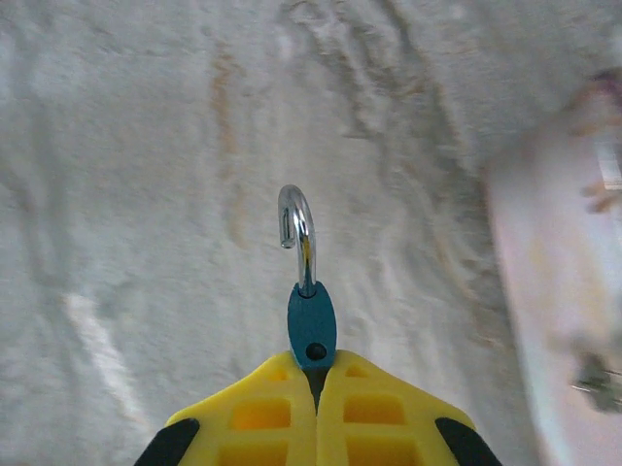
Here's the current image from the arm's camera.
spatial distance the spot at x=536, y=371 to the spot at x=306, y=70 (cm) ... 21
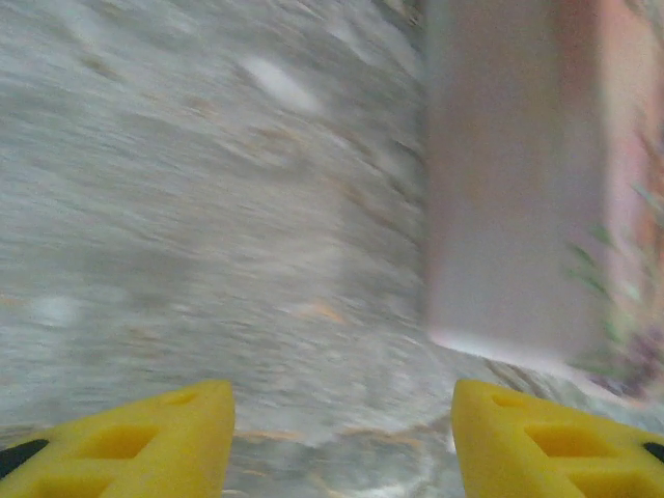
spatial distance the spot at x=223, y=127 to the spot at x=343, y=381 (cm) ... 11
